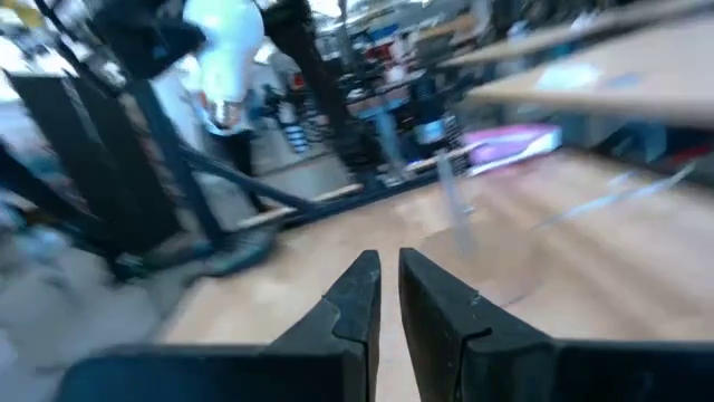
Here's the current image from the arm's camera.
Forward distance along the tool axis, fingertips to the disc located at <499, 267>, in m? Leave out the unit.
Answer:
0.271
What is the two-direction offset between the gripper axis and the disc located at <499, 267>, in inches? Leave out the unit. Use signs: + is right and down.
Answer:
(6.2, 6.5)
